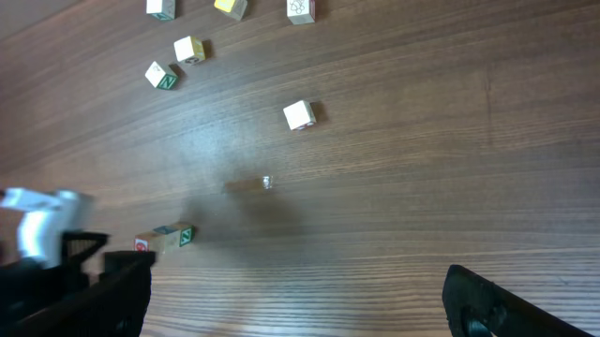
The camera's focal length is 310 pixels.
Question: How much more forward travel do the fingers need to be level with the cube near (298, 111)? Tell me briefly.
Answer: The along-axis distance from the fingertips to the cube near (298, 111) works out to 32.6 cm.

